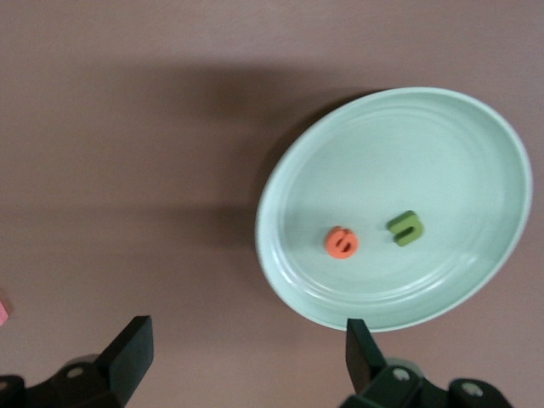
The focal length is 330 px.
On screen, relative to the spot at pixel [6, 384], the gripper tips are higher.
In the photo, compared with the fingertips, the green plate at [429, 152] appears higher.
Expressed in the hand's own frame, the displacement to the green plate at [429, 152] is 12.5 centimeters to the right, 8.9 centimeters up and 8.4 centimeters forward.
